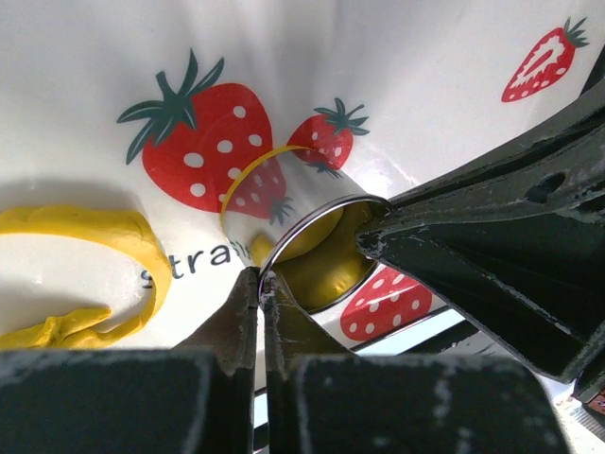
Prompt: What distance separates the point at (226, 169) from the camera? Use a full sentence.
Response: The estimated depth of the point at (226, 169) from the camera is 14.8 centimetres.

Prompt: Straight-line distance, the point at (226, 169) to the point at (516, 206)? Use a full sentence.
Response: The direct distance between the point at (226, 169) and the point at (516, 206) works out to 9.3 centimetres.

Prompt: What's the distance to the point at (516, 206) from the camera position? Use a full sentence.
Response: From the viewpoint of this photo, the point at (516, 206) is 10.4 centimetres away.

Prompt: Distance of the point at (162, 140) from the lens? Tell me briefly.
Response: The depth of the point at (162, 140) is 12.9 centimetres.

